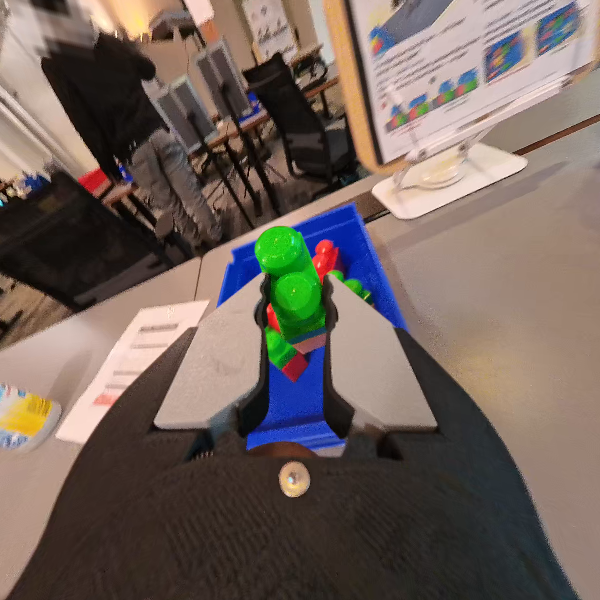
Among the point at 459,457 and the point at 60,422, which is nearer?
the point at 459,457

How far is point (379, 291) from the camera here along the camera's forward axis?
11.60 inches

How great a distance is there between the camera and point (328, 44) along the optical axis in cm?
473.8

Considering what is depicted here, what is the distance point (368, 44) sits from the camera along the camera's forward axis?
0.297 metres

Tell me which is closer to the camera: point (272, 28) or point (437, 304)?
point (437, 304)

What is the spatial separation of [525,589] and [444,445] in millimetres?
23

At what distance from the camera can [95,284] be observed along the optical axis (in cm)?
109.7

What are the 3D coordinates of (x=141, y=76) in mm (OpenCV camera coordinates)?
(-1025, -1446, 1653)

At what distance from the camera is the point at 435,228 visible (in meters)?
0.428

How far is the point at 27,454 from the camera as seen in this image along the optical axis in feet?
1.484

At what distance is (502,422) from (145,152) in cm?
231.5

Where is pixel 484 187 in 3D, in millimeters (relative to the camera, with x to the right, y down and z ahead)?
(320, -193, 446)

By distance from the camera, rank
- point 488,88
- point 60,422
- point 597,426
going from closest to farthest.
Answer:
1. point 597,426
2. point 488,88
3. point 60,422

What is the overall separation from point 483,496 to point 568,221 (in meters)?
0.459

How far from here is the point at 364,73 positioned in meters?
0.312

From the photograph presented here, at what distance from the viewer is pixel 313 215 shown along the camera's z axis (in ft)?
1.987

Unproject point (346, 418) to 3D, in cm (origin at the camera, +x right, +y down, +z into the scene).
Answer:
(1.3, 3.3, 7.0)

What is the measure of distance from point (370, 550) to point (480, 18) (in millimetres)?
489

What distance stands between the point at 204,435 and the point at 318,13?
7.140 m

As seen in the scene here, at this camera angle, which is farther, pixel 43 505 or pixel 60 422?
pixel 60 422

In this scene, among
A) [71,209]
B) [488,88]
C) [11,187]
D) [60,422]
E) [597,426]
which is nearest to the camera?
[597,426]

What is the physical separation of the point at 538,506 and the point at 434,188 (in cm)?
47.6

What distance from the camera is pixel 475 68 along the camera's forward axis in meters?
0.324
